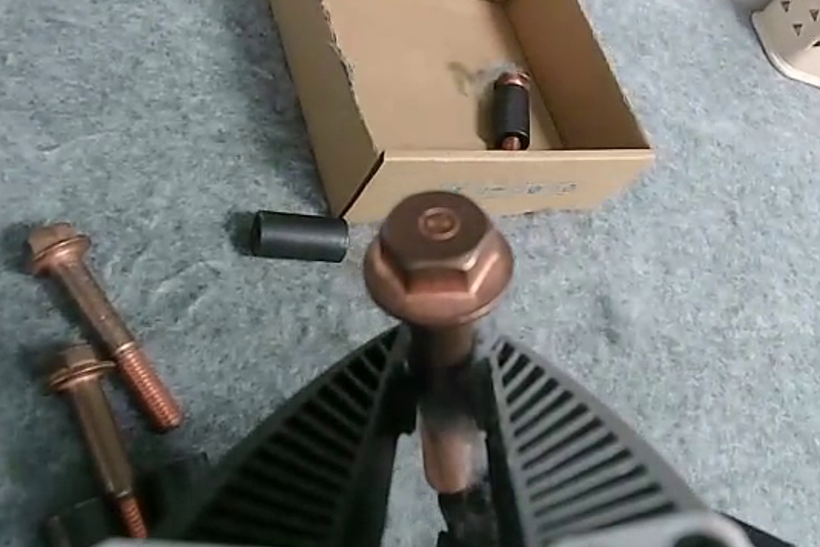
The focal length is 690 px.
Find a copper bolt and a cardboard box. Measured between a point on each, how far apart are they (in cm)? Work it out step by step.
Copper bolt: at (57, 246), depth ≈ 21.4 cm
Cardboard box: at (406, 0), depth ≈ 37.7 cm
Offset in the image plane ≈ 16.2 cm
Depth offset = 37.7 - 21.4 = 16.3 cm
Distance = sqrt(offset in the image plane^2 + depth offset^2) = sqrt(16.2^2 + 16.3^2) = 23.0 cm
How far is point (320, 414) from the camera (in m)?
0.109
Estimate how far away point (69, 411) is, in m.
0.207
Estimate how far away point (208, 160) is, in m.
0.271
